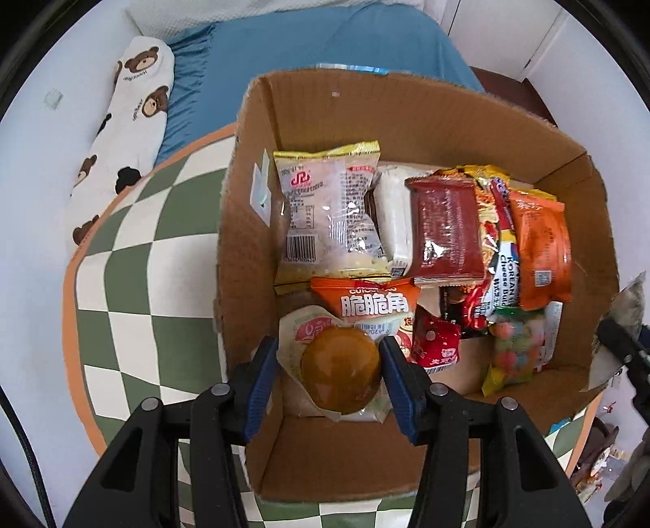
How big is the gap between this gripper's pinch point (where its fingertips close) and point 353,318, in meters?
0.033

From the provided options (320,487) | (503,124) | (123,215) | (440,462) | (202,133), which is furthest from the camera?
(202,133)

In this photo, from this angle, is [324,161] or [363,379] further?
[324,161]

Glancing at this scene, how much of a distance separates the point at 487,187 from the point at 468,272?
88mm

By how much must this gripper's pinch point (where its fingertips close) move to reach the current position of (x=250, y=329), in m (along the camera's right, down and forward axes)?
(-0.039, -0.006, -0.006)

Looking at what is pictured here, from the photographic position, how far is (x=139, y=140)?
55.2 centimetres

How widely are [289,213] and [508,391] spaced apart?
0.254 metres

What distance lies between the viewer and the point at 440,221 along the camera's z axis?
169 millimetres

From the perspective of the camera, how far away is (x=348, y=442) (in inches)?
5.70

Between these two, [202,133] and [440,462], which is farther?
[202,133]

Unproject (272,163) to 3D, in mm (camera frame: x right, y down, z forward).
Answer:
(-38, -81, 165)

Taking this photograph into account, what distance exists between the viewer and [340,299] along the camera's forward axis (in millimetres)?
163

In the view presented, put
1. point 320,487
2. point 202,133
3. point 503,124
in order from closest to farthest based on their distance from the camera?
point 320,487 → point 503,124 → point 202,133

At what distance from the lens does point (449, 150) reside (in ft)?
0.596

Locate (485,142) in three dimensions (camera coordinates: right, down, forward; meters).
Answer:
(0.142, -0.117, 0.162)

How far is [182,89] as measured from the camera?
0.622 meters

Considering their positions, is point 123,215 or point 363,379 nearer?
point 363,379

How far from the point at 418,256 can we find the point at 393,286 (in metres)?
0.030

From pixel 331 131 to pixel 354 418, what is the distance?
22.3 cm

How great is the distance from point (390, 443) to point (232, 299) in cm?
14.1

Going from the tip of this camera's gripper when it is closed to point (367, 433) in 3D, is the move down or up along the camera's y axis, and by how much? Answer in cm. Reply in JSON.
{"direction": "down", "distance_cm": 8.3}

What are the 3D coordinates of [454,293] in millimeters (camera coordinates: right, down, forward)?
(107, 15, 185)

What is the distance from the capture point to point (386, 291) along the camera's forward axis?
164 mm

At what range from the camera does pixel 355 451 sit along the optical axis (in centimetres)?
13.4

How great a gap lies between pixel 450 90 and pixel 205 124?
2.489 feet

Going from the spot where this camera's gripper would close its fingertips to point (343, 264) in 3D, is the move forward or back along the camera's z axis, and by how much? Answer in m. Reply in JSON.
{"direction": "forward", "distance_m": 0.031}

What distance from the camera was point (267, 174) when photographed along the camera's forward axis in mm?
153
